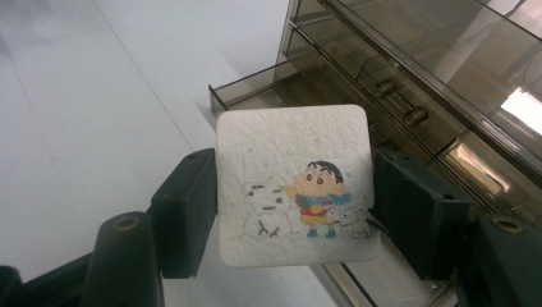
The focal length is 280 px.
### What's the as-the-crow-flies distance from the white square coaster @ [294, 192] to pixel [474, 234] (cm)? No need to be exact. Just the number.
5

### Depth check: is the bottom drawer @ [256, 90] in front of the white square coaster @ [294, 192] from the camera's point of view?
no

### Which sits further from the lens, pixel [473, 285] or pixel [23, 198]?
pixel [23, 198]

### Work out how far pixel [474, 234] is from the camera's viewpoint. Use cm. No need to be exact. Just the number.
6

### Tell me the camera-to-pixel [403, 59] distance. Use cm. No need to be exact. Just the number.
16

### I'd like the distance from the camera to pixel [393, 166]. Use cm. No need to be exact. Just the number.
8

